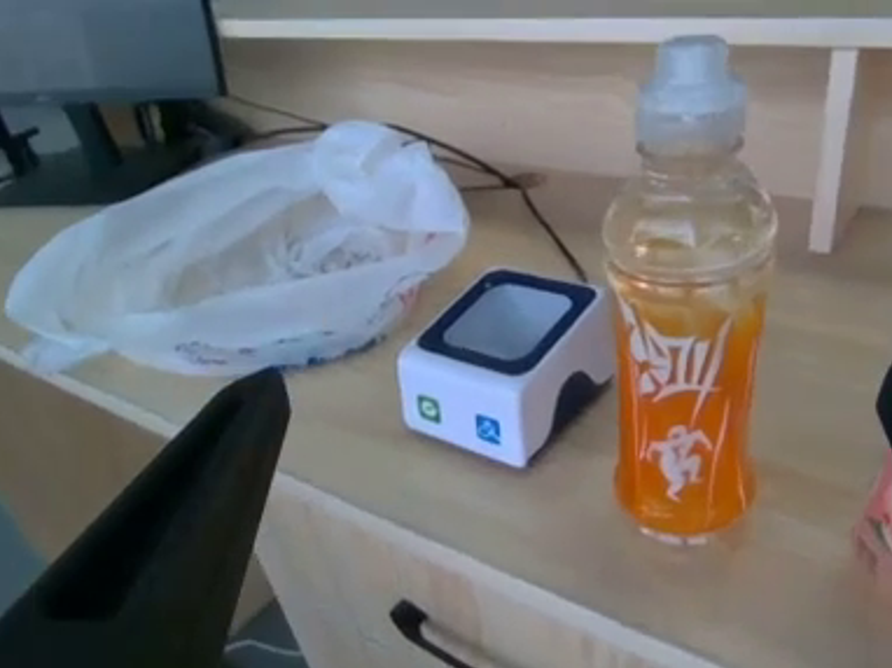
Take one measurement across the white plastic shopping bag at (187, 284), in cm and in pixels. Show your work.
True size: about 33.0 cm
Endpoints: (28, 331), (462, 203)
Size in the image = sqrt((462 - 28)^2 + (331 - 203)^2) = 452 px
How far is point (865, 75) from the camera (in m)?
0.543
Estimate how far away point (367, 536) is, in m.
0.441
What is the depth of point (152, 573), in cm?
8.0
